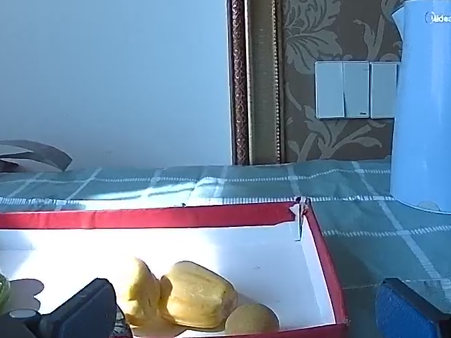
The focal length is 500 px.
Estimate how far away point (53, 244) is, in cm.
40.6
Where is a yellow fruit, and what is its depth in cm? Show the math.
Location: (193, 295)
Edges: (182, 325), (208, 269)
Apparent size = sqrt((208 - 182)^2 + (325 - 269)^2) = 62 px
Real size: about 3.9 cm
Distance from the camera = focal length * real size / apparent size = 500 * 3.9 / 62 = 31.5 cm
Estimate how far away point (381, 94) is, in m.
0.77
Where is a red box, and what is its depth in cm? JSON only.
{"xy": [271, 245], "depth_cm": 40.7}
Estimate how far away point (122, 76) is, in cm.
80.5
